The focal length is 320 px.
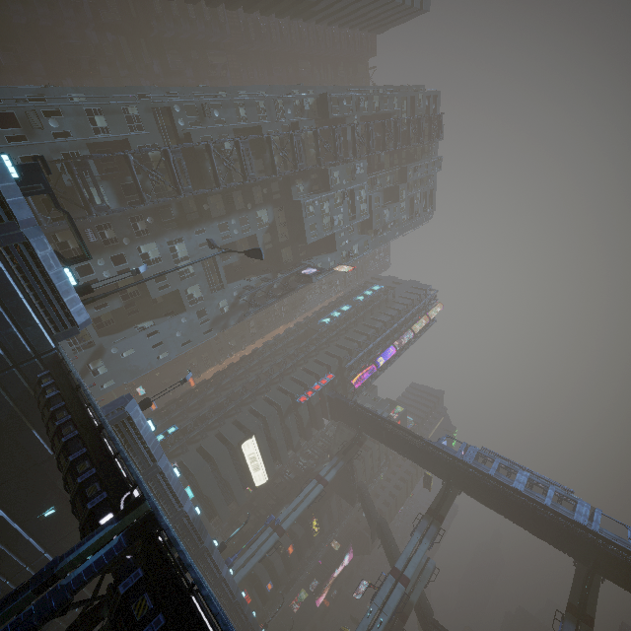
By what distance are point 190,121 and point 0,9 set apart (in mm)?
34491

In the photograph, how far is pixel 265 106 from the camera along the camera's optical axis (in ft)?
125

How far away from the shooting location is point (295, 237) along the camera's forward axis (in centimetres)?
4575

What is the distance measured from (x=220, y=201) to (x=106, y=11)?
41766 millimetres

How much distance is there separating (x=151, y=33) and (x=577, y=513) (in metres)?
91.8

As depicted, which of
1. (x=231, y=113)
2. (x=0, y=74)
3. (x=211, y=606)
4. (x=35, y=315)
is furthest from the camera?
(x=0, y=74)

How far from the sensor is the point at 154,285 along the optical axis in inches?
1340

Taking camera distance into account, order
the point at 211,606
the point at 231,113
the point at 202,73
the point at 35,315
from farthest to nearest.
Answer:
the point at 202,73 → the point at 231,113 → the point at 35,315 → the point at 211,606

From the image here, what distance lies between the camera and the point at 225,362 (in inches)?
2901

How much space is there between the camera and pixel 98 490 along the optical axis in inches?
403

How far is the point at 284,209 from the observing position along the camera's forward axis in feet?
144

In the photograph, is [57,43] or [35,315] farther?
[57,43]

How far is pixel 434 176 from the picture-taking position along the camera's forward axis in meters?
71.9

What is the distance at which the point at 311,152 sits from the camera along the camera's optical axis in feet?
141

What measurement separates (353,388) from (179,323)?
3499 centimetres

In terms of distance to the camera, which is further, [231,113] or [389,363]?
[389,363]

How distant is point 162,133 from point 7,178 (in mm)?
20544

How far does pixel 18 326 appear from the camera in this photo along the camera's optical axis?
635 inches

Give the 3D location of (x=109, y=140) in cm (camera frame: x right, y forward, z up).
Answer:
(-1839, 2822, 1565)

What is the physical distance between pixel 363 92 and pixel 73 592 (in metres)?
65.3

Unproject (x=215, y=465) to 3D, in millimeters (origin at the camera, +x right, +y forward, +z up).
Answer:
(-14145, 44594, -21252)

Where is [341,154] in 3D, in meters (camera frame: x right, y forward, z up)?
(3.78, 45.66, 23.33)

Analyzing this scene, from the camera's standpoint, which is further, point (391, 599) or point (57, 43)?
point (57, 43)
